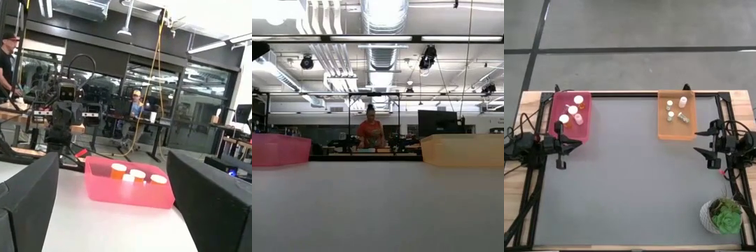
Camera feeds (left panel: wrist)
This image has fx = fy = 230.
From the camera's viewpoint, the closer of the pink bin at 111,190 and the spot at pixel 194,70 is the pink bin at 111,190.
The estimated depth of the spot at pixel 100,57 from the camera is 4.0 metres.
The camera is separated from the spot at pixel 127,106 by 4.0 metres.
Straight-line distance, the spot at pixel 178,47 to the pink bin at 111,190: 4.4 metres.
